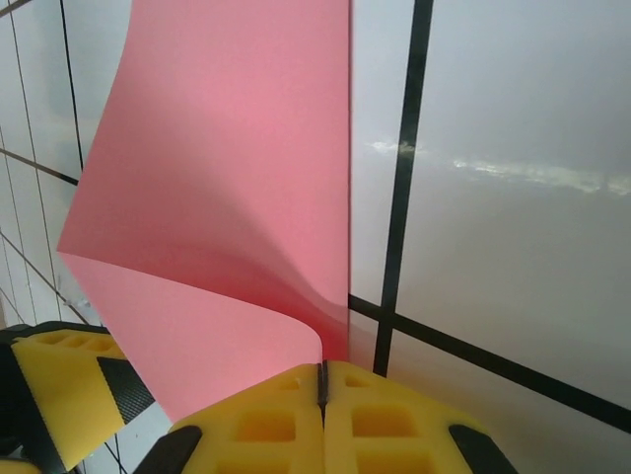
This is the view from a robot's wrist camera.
1. How much further away from here is the surface at 210,356 than the white tiled desk seen at 513,148?
About 68 mm.
2. How far does the surface at 300,287 lie from the point of view of this shot?
About 106 mm.
3. In this picture, how far from the camera is the surface at 320,158?
About 94 mm.
4. which is nearer, the surface at 433,72 or the surface at 223,71
The surface at 433,72.
